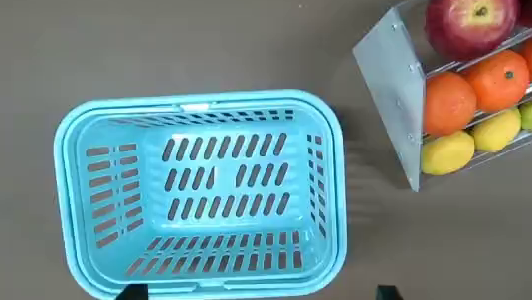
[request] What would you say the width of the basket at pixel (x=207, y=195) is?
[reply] approx. 31.9 cm
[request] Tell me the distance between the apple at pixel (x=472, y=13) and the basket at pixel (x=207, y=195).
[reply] approx. 43.6 cm
